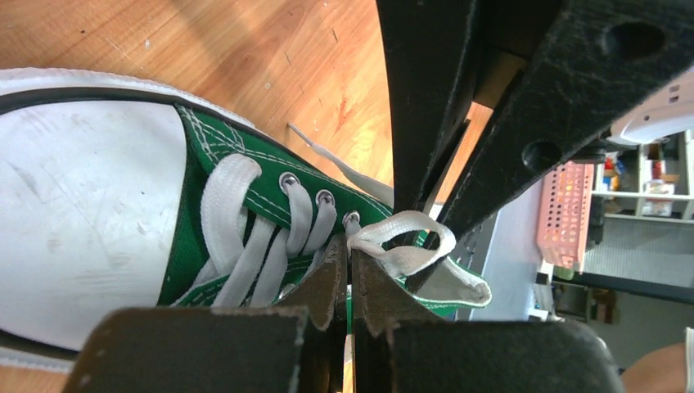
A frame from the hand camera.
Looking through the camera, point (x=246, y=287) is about 11.4 centimetres away.
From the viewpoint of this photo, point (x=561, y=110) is 7.3 centimetres away.
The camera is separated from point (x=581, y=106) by 7.0 centimetres.
